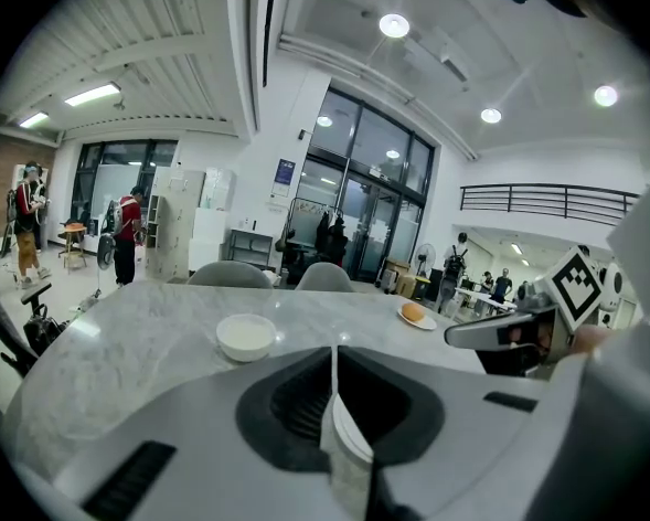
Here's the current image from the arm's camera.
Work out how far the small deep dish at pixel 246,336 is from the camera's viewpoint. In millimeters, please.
258
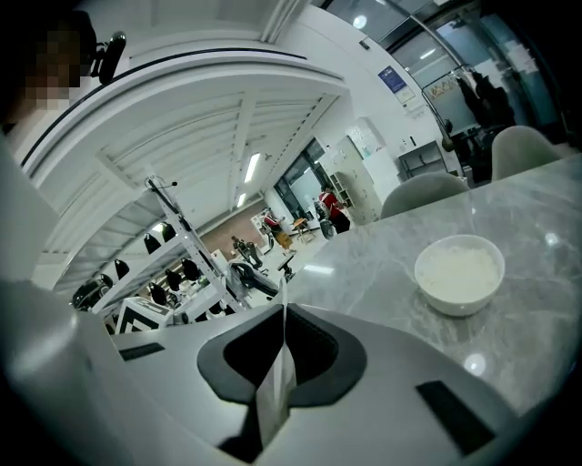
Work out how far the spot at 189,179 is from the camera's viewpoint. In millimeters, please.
2333
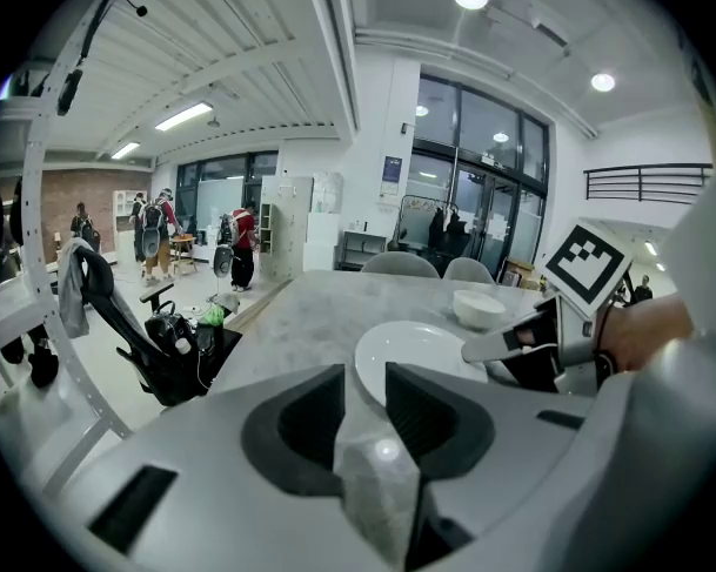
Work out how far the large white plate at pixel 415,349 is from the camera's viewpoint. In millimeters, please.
217
